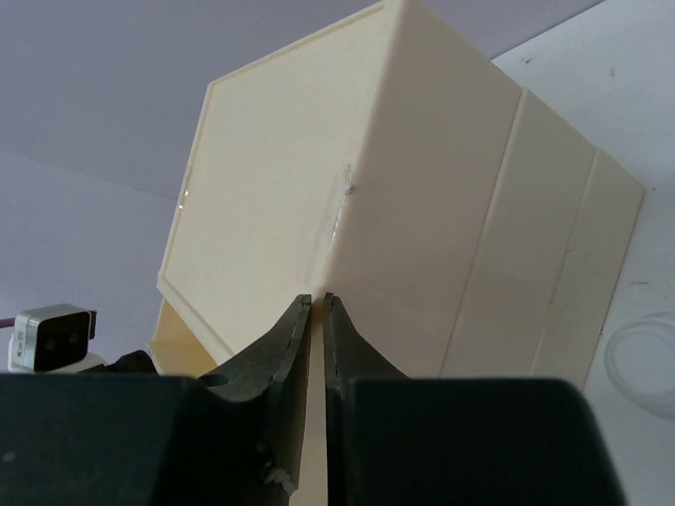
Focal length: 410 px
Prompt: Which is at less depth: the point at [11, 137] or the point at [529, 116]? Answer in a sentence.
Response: The point at [529, 116] is the nearer one.

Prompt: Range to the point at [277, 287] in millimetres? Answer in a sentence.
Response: Its depth is about 178 mm.

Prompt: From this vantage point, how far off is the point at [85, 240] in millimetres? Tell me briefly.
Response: Maybe 846 mm.

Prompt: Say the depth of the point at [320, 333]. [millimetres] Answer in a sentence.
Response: Its depth is about 149 mm.

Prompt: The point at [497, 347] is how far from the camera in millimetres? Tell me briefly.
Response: Depth: 211 mm.

